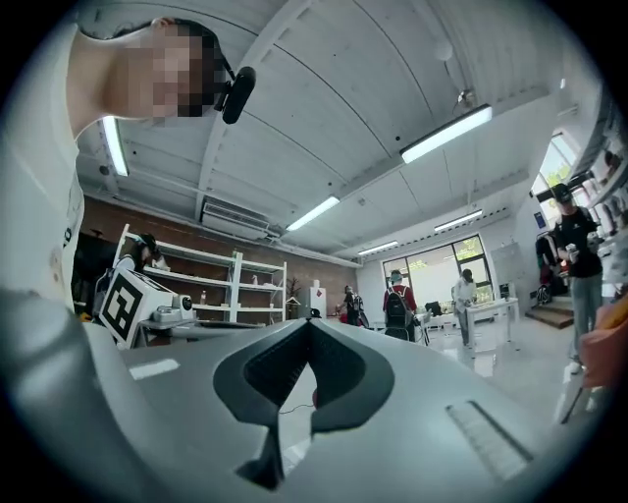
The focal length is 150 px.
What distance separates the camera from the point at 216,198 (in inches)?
93.23

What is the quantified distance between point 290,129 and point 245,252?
2797 mm

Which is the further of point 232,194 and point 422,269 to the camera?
point 422,269

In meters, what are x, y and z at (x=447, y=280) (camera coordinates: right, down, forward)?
(4.328, 1.045, 3.762)

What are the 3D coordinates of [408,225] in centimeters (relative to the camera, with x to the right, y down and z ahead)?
(227.0, -54.1, 317.2)

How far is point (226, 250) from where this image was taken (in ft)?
10.055

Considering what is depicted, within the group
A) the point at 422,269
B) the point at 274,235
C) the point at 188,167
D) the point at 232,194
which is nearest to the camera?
the point at 188,167

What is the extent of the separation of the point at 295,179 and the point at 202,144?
138.9 centimetres

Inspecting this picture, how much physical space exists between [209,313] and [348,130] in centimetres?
371.2

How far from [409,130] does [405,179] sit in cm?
89.7

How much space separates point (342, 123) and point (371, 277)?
510.8 cm

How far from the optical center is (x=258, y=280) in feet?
11.042

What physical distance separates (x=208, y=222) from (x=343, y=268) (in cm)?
463.8

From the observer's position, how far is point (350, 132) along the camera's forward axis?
4.714 ft

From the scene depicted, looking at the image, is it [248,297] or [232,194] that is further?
[248,297]

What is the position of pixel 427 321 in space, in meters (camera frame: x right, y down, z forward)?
(2.373, 1.539, 2.462)

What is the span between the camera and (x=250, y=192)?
233.9 cm

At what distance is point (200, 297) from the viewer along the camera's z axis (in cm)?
240.4

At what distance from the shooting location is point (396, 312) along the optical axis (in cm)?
156.8

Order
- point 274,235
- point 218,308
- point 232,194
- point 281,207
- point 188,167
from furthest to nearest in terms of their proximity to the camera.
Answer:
point 274,235, point 281,207, point 232,194, point 218,308, point 188,167

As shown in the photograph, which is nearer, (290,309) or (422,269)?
(290,309)

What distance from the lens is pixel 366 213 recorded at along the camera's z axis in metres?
3.040

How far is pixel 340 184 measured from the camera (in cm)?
225.2
